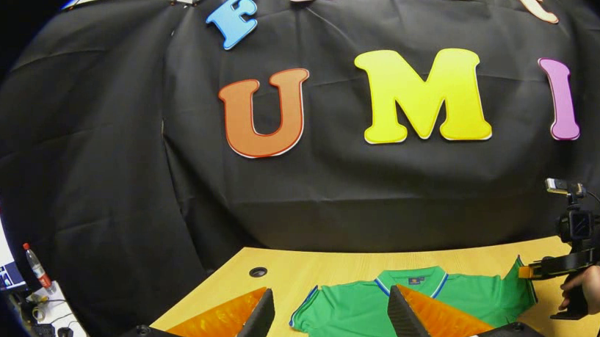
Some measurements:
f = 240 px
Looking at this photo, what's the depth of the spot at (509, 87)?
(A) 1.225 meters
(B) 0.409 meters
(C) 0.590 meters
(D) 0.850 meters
B
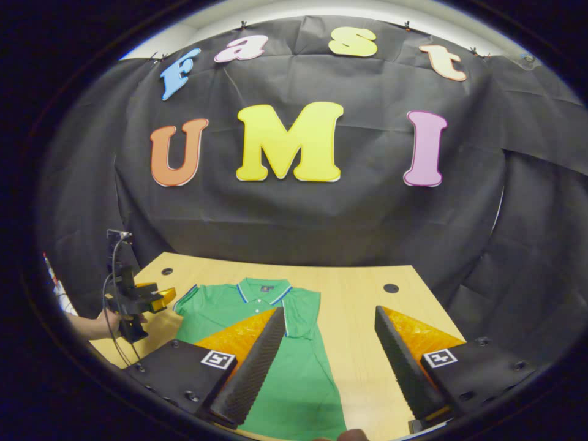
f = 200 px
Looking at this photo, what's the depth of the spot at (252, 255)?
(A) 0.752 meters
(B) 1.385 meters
A
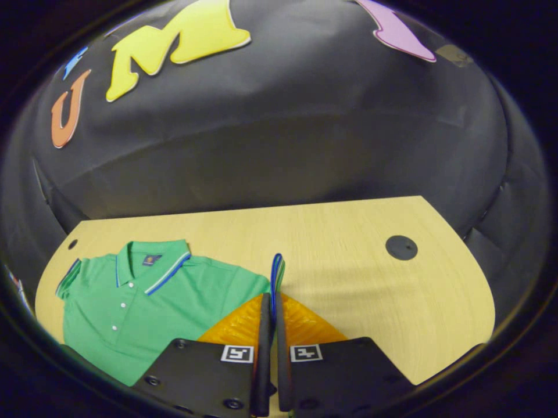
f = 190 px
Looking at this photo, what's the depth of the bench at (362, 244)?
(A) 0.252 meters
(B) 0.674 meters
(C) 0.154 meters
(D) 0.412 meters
A
